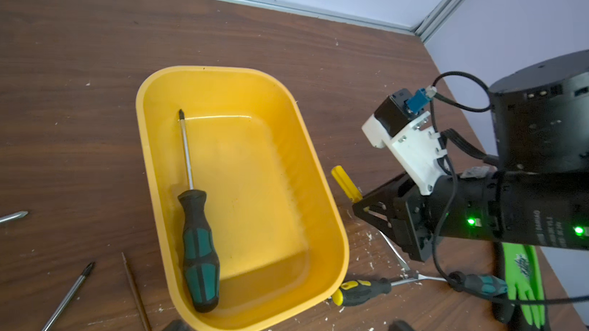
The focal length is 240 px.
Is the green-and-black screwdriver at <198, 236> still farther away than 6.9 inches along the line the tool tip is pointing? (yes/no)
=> No.
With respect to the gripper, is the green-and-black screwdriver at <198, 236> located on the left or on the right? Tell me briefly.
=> Left, I think.
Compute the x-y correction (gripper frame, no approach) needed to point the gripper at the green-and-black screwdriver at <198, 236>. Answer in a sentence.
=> It's 3.2 inches left and 2.1 inches down in the gripper's frame.
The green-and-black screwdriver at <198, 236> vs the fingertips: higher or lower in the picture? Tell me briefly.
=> The green-and-black screwdriver at <198, 236> is higher in the picture.
